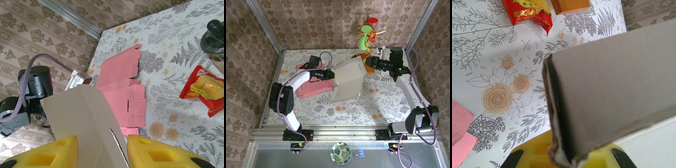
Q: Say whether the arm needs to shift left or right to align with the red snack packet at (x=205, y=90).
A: Right.
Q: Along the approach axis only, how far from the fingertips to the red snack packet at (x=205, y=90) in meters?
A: 0.193 meters.
